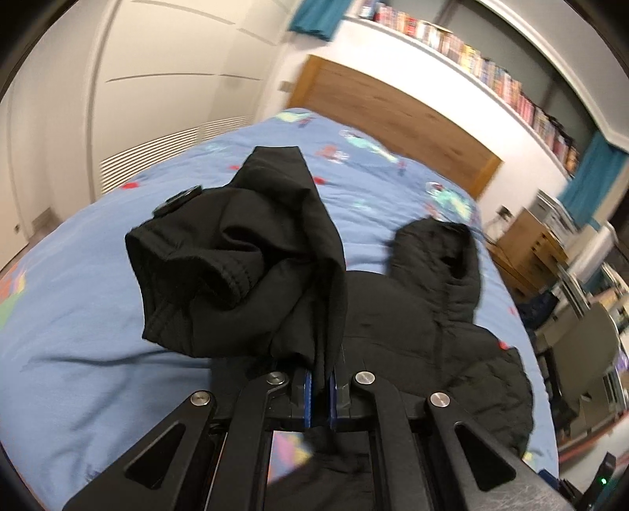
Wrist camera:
Okay, how far behind the surface at 306,263 does the surface at 385,125 sit? Tell me briefly.
Around 128.5 centimetres, I think.

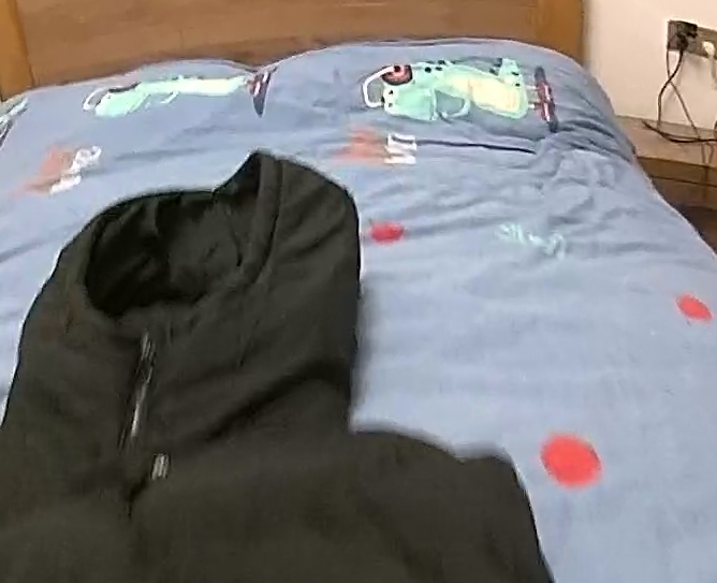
Okay, how far behind the surface at 385,212 does the surface at 687,20 sit? Tell me briefly.
Around 71.2 centimetres, I think.

